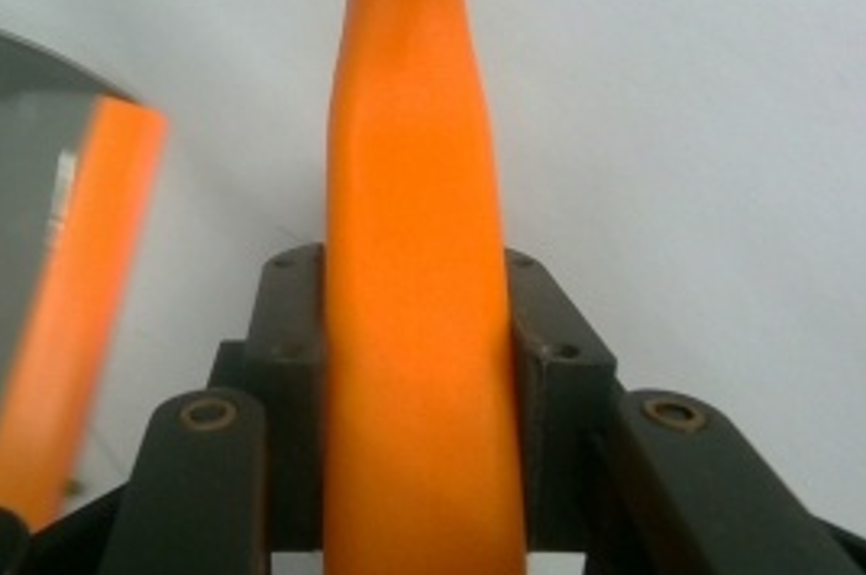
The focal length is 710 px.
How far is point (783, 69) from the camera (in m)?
0.194
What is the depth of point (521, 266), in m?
0.100
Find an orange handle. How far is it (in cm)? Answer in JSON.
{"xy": [424, 537], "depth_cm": 7.4}
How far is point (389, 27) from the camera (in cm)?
10.1
